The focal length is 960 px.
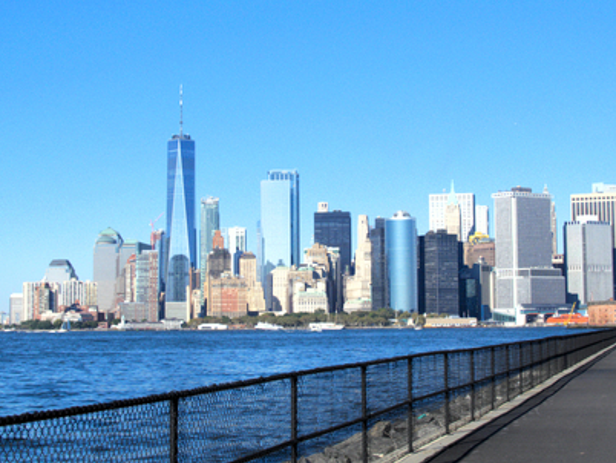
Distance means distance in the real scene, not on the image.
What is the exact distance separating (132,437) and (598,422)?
11.4 meters

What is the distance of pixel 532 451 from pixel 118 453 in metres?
7.43

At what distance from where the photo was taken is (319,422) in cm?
1067

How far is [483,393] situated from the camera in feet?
62.9

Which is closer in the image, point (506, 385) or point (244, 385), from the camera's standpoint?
point (244, 385)

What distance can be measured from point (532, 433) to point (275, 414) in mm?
6899

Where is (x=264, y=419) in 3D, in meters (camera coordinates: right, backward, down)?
(-0.43, -9.46, 1.83)

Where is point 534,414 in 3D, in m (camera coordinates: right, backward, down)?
(4.18, -17.93, 3.38)

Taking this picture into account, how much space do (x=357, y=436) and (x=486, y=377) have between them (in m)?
2.73

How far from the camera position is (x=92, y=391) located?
45.9 meters

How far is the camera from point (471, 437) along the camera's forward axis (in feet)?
48.2

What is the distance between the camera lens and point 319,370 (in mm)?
10161

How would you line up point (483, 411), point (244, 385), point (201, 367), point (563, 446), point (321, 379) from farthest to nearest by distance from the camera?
1. point (201, 367)
2. point (483, 411)
3. point (563, 446)
4. point (321, 379)
5. point (244, 385)

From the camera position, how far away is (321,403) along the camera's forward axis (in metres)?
10.8

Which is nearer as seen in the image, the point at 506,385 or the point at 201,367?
the point at 506,385

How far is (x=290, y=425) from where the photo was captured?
956 cm

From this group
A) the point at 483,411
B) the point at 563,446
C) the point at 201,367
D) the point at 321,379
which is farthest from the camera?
the point at 201,367

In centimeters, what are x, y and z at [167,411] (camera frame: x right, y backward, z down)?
(-113, -779, 144)

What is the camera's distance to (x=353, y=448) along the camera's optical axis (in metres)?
16.6

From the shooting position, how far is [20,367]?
7725cm

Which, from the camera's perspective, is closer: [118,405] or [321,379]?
[118,405]

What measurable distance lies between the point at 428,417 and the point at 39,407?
21.4 meters

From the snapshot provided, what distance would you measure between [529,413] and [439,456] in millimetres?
5939
